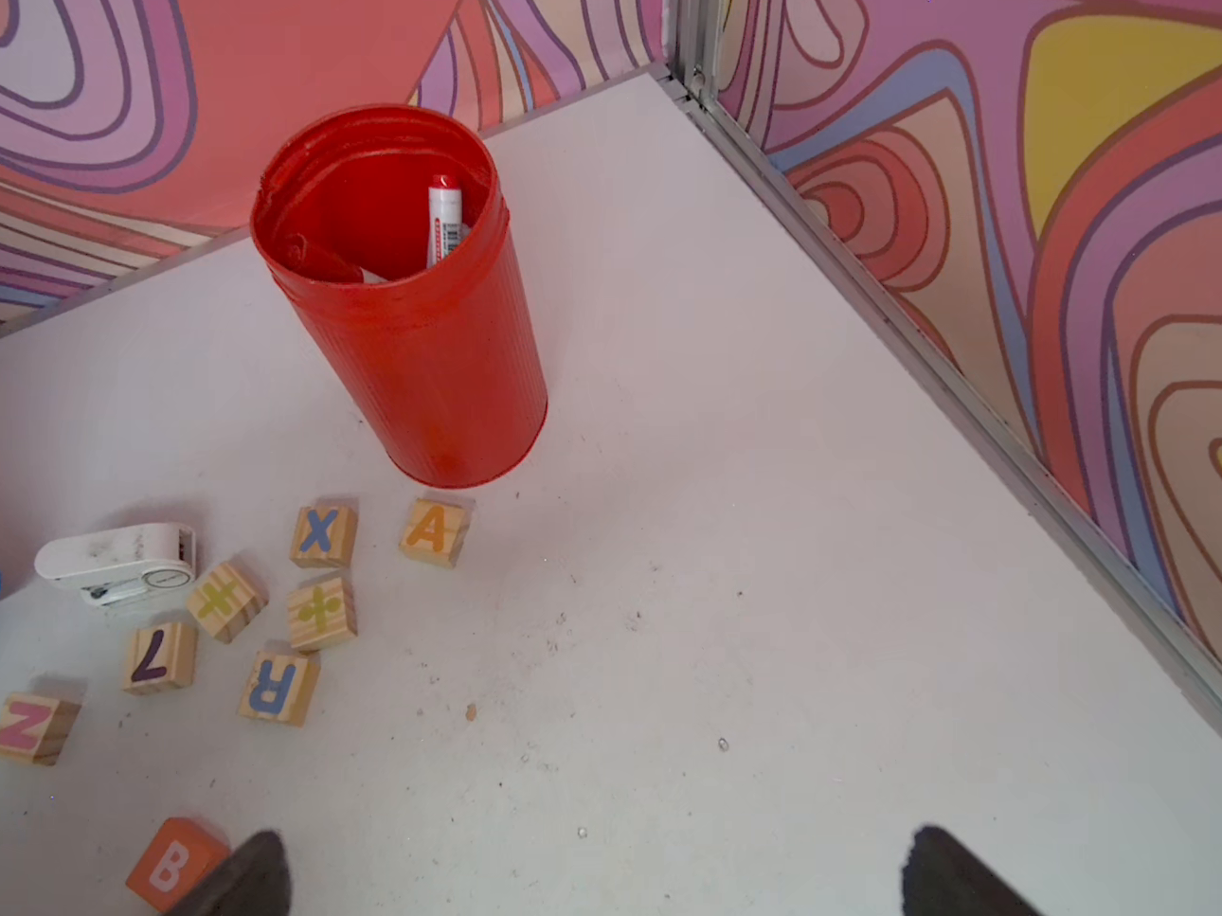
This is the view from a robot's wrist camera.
The width across the red cup works out to 98 mm.
The distance of the division-sign block seen at (30, 729) from the red cup seen at (428, 339) is about 281 mm.
The estimated depth of the division-sign block seen at (30, 729) from the camera is 325 mm.
